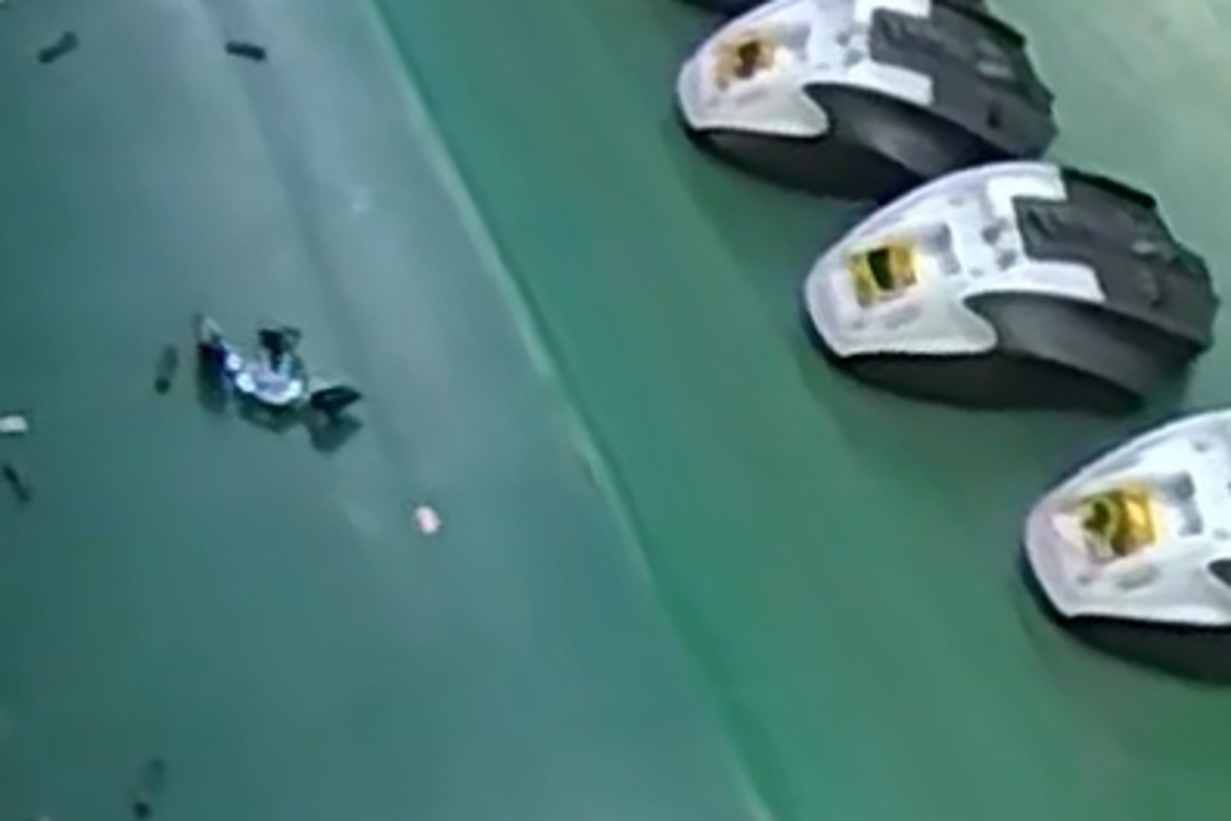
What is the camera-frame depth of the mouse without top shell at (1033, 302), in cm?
65.4
